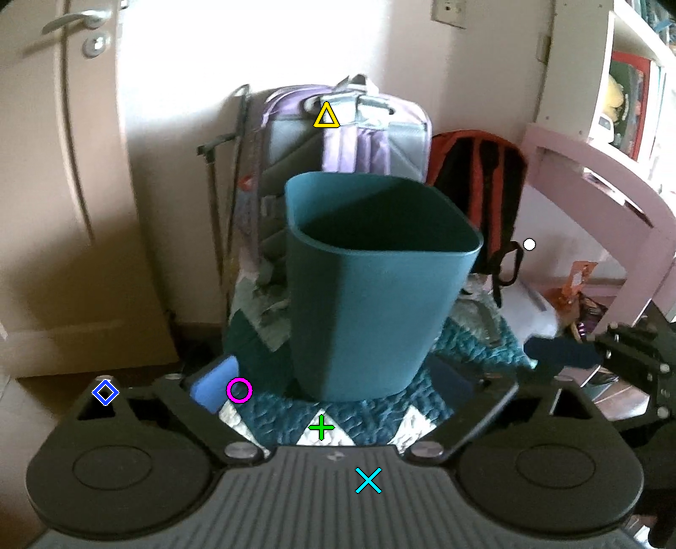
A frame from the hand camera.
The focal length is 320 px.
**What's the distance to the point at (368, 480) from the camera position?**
Roughly 50 mm.

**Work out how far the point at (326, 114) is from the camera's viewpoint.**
Roughly 424 mm from the viewpoint.

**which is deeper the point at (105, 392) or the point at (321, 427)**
I'd go with the point at (321, 427).

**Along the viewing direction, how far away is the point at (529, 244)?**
I'd say 876 mm.

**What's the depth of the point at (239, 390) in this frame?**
Looks like 468 mm.

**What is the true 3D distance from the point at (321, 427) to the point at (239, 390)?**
My estimate is 143 mm.

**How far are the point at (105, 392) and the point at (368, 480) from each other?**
Best guess: 76 mm.

